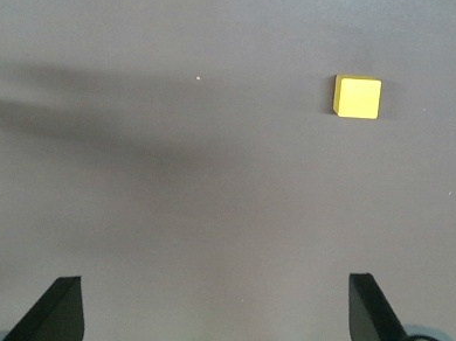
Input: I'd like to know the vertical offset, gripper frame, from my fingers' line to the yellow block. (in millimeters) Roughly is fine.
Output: up 40 mm
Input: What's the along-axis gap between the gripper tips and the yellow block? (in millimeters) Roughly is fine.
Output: 414 mm
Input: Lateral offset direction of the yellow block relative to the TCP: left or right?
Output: right
